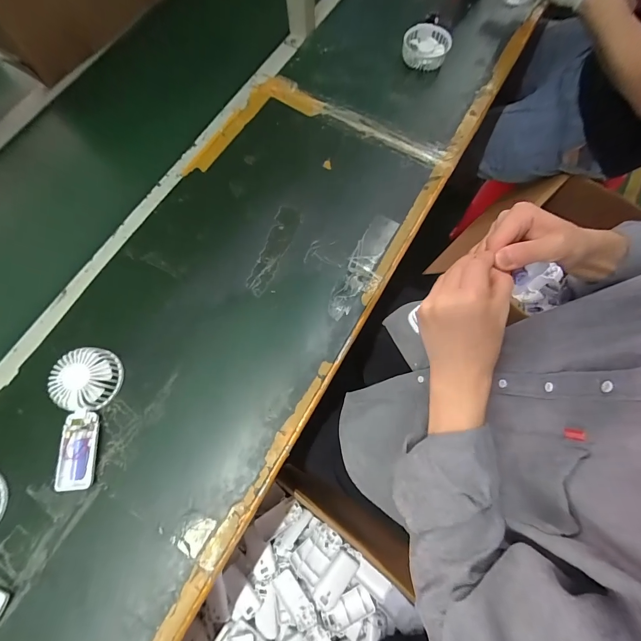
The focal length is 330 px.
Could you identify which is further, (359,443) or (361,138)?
(361,138)

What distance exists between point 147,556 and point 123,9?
140.6 centimetres

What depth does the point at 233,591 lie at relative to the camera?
0.608 m

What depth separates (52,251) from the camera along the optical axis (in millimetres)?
831

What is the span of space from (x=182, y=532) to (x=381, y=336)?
1.428ft

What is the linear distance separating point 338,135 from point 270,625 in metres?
0.905

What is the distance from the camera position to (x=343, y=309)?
50.1 centimetres

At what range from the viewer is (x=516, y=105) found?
86.2 cm

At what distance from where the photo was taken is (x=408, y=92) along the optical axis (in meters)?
0.654

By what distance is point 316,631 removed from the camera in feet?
1.896

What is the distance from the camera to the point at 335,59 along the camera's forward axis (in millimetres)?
692

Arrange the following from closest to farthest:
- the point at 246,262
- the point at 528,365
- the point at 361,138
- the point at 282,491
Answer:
the point at 528,365 < the point at 246,262 < the point at 361,138 < the point at 282,491

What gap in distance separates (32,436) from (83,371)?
121mm

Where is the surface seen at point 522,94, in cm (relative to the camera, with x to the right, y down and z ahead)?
(54.0, -60.4, 87.3)

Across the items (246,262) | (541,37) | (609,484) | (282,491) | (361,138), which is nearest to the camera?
(609,484)

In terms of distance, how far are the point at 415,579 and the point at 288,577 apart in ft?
1.308

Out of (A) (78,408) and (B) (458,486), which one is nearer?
(B) (458,486)

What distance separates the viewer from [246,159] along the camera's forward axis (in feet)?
1.894

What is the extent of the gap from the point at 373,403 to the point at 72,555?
465 mm

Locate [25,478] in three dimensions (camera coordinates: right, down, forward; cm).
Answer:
(-39.3, 21.0, 43.5)

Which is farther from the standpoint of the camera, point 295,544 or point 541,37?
point 541,37

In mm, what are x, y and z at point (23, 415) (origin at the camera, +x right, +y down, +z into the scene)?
(-422, 135, 465)

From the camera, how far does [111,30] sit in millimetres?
1076
